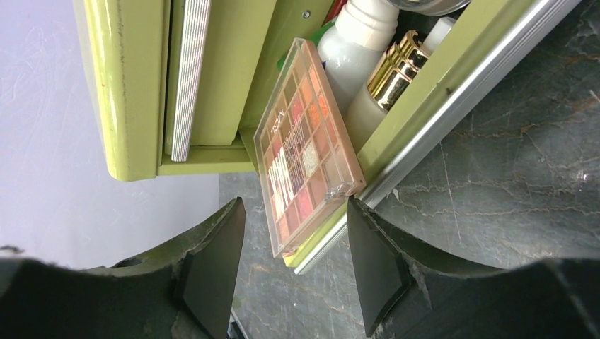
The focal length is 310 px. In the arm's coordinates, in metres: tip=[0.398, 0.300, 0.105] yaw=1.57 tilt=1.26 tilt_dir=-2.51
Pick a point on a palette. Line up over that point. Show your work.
Palette: pixel (309, 169)
Going straight down, the gripper lands at: (325, 202)
Offset right in the image ~ -0.017 m
Offset up in the image ~ 0.018 m
Image right, in the arm's axes = (cos(yaw), sin(yaw)) = (cos(1.57), sin(1.57)) = (0.001, 1.000)
Image up, in the arm's axes = (-sin(yaw), cos(yaw)) = (-1.000, 0.001)
Move = offset right * image right + offset up * image up = -0.017 * (0.001, 1.000) + 0.018 * (-1.000, 0.001) = (-0.018, -0.017) m
Target = tip + move = (0.398, 0.300) + (-0.018, -0.017) = (0.380, 0.283) m
Length of the move = sqrt((-0.018)**2 + (-0.017)**2) = 0.025 m
Lined up already (within 0.02 m)? 0.025 >= 0.02, so no
